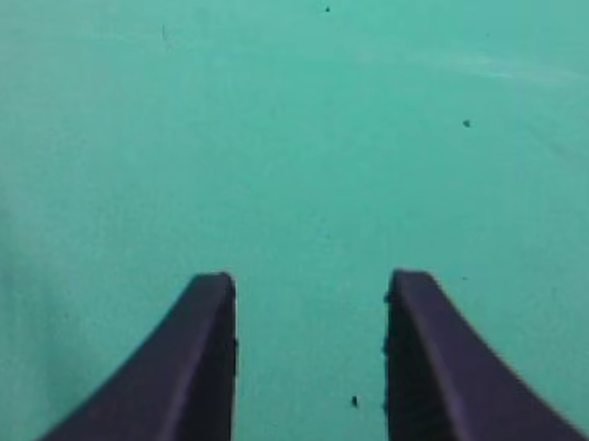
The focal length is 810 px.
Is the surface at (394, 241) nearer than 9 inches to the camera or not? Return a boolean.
false

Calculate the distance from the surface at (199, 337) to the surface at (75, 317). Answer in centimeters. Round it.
18 centimeters

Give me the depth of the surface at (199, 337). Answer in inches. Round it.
4 inches

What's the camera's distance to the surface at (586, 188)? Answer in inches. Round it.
13 inches

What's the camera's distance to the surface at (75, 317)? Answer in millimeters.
273 millimeters

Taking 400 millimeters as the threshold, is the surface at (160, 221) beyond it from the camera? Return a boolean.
false

